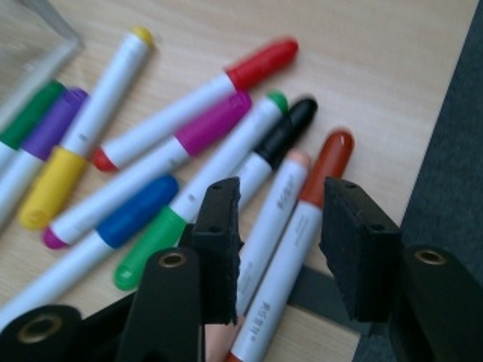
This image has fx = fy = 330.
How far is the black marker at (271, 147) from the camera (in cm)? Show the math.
Actual span ≈ 1.4 cm
Opposite edges: (263, 140), (282, 157)
Span in pixels = √((282 − 263)² + (157 − 140)²) = 25 px
Depth = focal length × actual span / span in pixels = 330 × 1.4 / 25 = 18.5 cm
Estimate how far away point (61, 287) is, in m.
0.171
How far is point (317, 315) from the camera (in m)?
0.168
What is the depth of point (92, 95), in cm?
19.3
